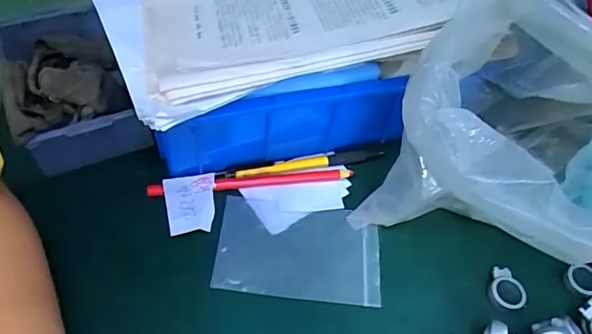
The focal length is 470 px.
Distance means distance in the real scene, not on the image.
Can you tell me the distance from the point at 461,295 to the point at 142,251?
9.42 inches

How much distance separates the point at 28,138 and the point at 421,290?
0.31 m

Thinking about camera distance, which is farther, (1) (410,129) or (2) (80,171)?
(2) (80,171)

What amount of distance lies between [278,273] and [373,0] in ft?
0.71

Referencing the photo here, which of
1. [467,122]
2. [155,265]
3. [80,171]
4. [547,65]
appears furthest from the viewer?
[80,171]

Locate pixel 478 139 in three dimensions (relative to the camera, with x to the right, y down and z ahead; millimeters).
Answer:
(99, -15, 255)

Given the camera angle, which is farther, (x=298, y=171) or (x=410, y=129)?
(x=298, y=171)

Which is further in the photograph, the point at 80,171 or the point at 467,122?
the point at 80,171

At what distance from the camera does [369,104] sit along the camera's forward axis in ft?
1.25

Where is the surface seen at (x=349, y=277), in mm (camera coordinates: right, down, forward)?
(40, 83, 353)

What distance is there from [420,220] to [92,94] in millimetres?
283

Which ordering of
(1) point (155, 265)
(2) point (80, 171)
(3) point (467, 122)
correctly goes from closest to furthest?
(3) point (467, 122), (1) point (155, 265), (2) point (80, 171)

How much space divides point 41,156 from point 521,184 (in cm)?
33.9

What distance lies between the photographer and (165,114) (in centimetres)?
30.7

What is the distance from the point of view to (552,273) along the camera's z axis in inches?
14.42

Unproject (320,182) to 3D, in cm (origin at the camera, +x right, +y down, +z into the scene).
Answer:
(2.1, 1.3, 40.4)

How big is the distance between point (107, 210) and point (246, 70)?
157mm

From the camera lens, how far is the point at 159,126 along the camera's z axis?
311 millimetres

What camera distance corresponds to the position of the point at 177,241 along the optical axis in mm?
356

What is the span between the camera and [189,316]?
0.33 meters

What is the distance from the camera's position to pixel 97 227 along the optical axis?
357 mm

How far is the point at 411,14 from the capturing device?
0.34m

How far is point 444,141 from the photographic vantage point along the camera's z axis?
24.9 cm
